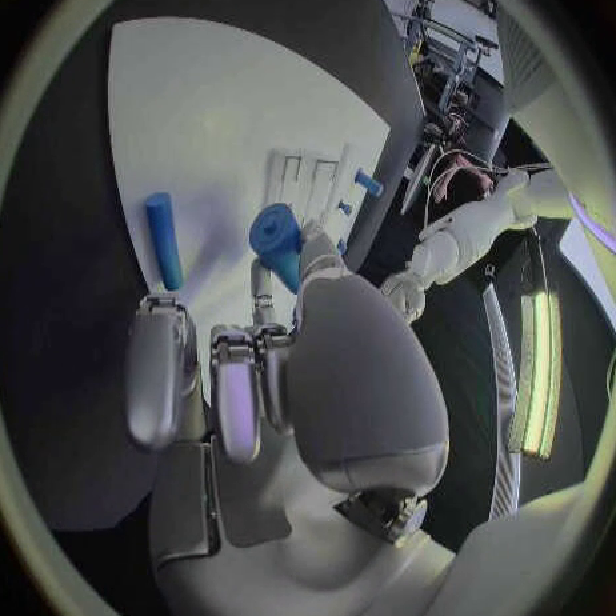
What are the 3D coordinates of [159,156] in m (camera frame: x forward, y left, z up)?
(0.062, 0.078, 0.064)

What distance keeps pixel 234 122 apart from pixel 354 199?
263 mm

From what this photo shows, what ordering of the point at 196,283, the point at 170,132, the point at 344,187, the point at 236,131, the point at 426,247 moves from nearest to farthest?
the point at 170,132, the point at 236,131, the point at 196,283, the point at 344,187, the point at 426,247

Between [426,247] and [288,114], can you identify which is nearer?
[288,114]

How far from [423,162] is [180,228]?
6.283 ft

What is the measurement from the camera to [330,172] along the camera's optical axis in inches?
6.73

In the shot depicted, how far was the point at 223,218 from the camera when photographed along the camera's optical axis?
12.1 centimetres

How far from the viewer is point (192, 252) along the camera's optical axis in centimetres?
11.4

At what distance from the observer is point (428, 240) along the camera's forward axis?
350 millimetres

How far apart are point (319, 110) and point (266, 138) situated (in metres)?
0.065

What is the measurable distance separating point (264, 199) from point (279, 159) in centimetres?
3.2

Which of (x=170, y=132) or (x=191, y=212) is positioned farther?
(x=191, y=212)

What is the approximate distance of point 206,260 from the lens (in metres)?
0.128

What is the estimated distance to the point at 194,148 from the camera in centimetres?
7.5

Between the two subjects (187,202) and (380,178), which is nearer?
(187,202)

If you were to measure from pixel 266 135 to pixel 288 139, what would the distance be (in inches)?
1.01

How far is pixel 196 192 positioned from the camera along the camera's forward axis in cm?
9.3

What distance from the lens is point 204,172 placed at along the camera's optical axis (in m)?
0.090

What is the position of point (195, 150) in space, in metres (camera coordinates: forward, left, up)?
(0.076, 0.065, 0.074)

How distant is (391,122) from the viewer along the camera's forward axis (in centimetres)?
25.2

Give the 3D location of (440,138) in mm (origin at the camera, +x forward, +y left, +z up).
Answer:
(435, -485, 491)

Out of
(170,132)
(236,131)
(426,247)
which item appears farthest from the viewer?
(426,247)

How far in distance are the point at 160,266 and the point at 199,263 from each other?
40mm
